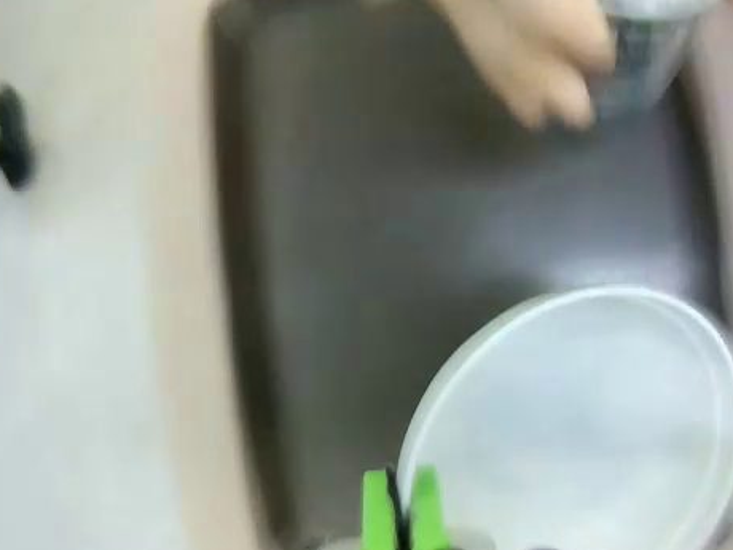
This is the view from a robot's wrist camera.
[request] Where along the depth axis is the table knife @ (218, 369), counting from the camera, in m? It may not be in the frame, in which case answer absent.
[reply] absent
